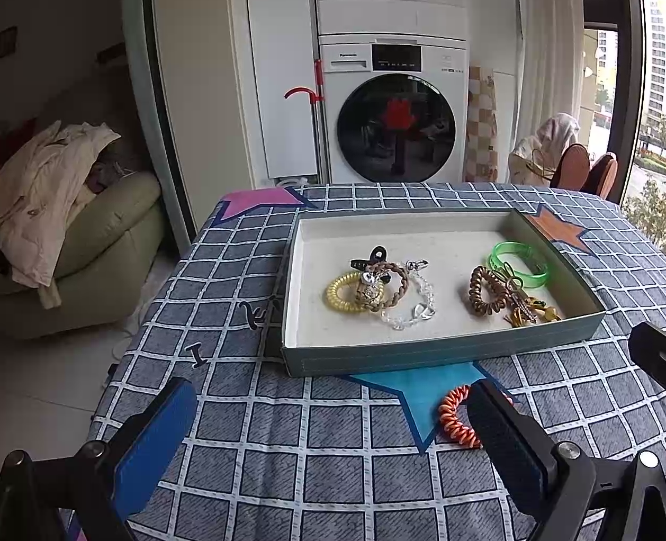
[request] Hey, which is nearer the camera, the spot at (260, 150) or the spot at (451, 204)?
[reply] The spot at (451, 204) is the nearer one.
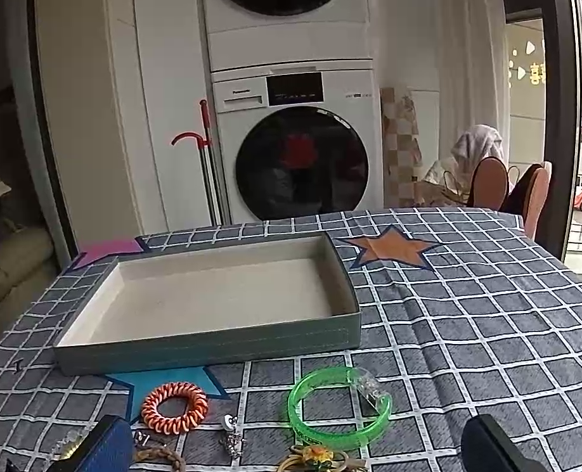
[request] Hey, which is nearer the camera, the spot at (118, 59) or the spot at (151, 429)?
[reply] The spot at (151, 429) is the nearer one.
